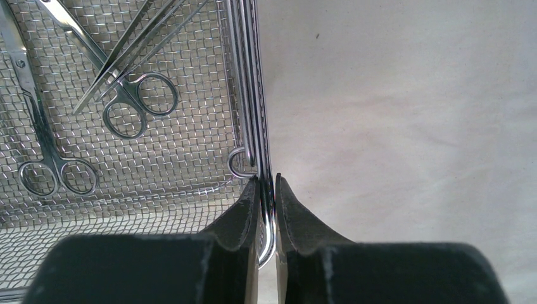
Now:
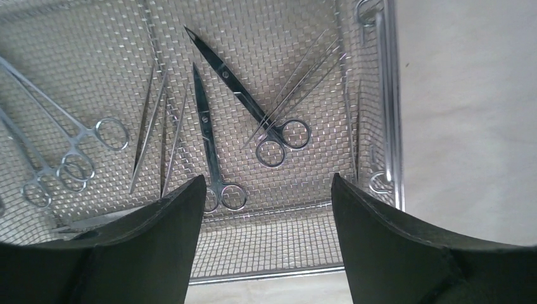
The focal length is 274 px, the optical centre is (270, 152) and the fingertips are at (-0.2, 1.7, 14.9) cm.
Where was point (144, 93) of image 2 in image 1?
out of view
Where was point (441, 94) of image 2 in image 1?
[357, 77]
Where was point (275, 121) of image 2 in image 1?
[126, 74]
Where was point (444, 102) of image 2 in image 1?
[361, 88]
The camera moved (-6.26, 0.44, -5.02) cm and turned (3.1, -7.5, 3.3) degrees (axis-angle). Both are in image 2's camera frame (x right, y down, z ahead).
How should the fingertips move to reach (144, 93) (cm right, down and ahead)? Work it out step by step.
Match in image 1: out of view, so can't triangulate
Depth by eye ≈ 24.0 cm
Right of the camera ≈ -11.2 cm
Down from the camera ≈ -5.2 cm
From the fingertips = (right, down, depth) - fingertips = (-11.2, -5.2, 24.0) - (-0.2, 1.7, 14.9) = (-11.0, -6.9, 9.1) cm
If I closed now, would that point be between the fingertips? no
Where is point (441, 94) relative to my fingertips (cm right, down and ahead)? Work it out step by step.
Match in image 1: (357, 77)
Lens distortion: small
Without the rotation = (357, 77) rotated by (-3.1, 7.5, -3.3) degrees = (393, 83)
Parallax in x = 393 - 441 = -48 px
Pixels from centre = 393 - 270 = 123 px
Depth = (focal length * move right - pixels from centre * move ahead) / parallax = (274 * (-6.26) - 123 * (-5.02)) / (-48) = (-1715.24 - (-617.46)) / (-48) = -1097.78 / (-48) = 22.9 cm
Right of the camera ≈ 14.5 cm
Down from the camera ≈ -4.9 cm
From the fingertips = (right, down, depth) - fingertips = (14.5, -4.9, 22.9) - (-0.2, 1.7, 14.9) = (14.7, -6.6, 8.0) cm
If I closed now, would that point be between the fingertips? no
